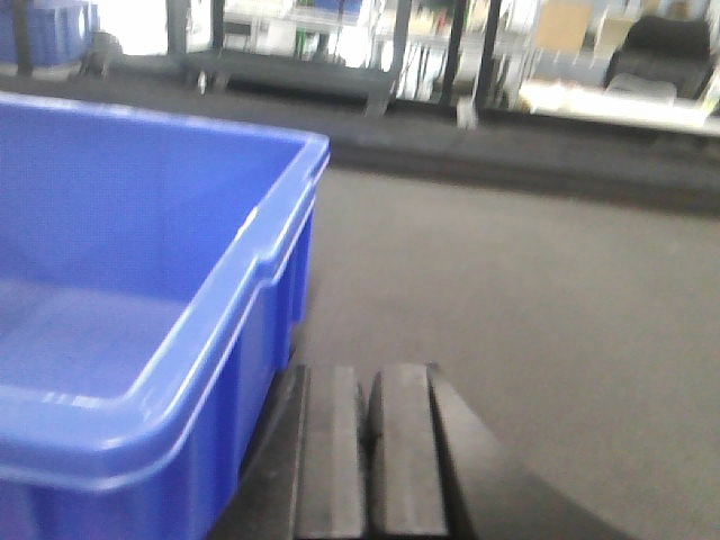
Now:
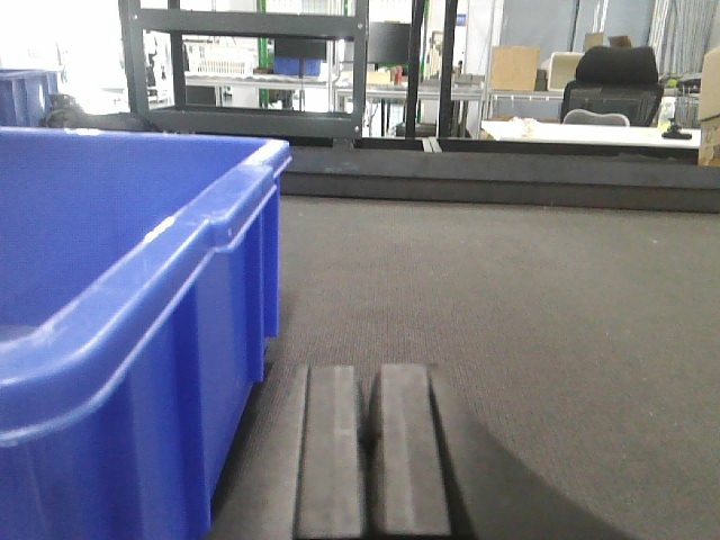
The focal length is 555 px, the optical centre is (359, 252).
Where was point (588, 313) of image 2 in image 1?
[597, 321]
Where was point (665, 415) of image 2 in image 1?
[652, 435]
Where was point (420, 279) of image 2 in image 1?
[439, 269]
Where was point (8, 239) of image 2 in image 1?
[61, 208]
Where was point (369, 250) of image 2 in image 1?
[393, 232]
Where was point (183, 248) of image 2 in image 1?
[238, 293]
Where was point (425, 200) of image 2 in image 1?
[453, 180]
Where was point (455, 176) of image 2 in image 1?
[485, 158]
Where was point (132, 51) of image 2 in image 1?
out of view
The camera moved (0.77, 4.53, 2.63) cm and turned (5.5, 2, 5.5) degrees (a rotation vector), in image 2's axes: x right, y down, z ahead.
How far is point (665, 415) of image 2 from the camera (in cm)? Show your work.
Same point in image 1: (652, 435)
Lens distortion: small
With the camera's turn undone = (652, 435) rotated by (-5.5, -2, -5.5) degrees = (656, 463)
Shift in y = 463 - 415 = 48 px
Pixels from centre = 463 - 252 = 211 px
Depth = (focal length * move down - pixels from centre * move ahead) / shift = (555 * 4.53 - 211 * 2.63) / 48 = (2514.15 - 554.93) / 48 = 1959.22 / 48 = 40.8 cm
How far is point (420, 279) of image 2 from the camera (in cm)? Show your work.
Same point in image 1: (439, 269)
Lens distortion: small
With the camera's turn undone = (439, 269) rotated by (-5.5, -2, -5.5) degrees = (424, 316)
Shift in y = 316 - 279 = 37 px
Pixels from centre = 316 - 252 = 64 px
Depth = (focal length * move down - pixels from centre * move ahead) / shift = (555 * 4.53 - 64 * 2.63) / 37 = (2514.15 - 168.32) / 37 = 2345.83 / 37 = 63.4 cm
